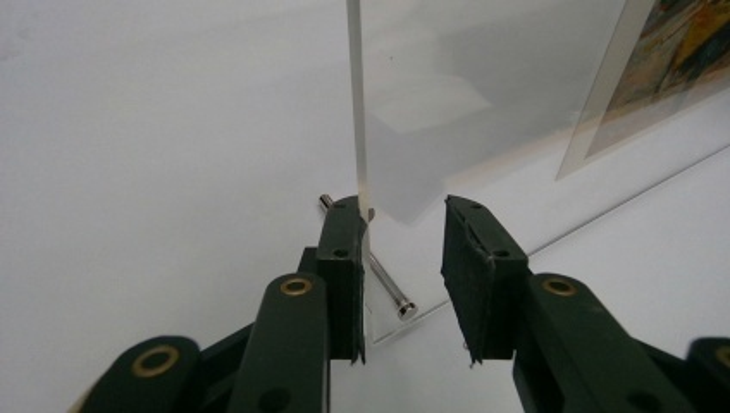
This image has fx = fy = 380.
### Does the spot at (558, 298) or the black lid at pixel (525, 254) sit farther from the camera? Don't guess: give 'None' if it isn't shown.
None

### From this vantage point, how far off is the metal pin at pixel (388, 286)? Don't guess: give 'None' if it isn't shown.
6.3 inches

